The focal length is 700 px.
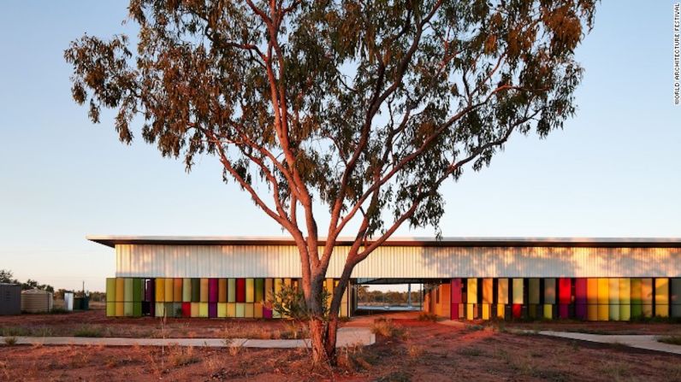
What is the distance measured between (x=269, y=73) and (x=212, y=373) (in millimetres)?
6864

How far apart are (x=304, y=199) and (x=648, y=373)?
8876mm

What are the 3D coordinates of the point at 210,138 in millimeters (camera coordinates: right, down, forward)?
(-3284, -1322, 17844)

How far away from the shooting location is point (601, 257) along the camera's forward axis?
3672 cm

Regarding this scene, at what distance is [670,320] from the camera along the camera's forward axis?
36219 millimetres

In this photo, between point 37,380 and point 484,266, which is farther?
point 484,266

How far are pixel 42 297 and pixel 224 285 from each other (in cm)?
1768

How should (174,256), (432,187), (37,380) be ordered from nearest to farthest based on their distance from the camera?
(37,380), (432,187), (174,256)

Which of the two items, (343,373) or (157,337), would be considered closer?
(343,373)

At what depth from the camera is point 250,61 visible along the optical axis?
17688 mm

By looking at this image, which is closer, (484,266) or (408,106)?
(408,106)

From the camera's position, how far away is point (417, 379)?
1489cm

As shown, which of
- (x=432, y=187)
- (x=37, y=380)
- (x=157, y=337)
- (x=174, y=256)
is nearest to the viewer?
(x=37, y=380)

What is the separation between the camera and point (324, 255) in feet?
51.8

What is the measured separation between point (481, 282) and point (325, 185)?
2141 centimetres

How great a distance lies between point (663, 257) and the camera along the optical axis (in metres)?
36.8

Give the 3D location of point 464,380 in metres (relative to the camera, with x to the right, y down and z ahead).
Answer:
(2.61, 4.02, 14.89)

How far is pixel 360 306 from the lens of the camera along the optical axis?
2923 inches

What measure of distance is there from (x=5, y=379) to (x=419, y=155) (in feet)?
34.4

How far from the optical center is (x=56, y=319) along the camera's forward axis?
123 ft

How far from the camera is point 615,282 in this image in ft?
120

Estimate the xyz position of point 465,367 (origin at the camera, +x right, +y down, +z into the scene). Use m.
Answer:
(2.99, 4.20, 16.78)

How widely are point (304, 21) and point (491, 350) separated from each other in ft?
35.6
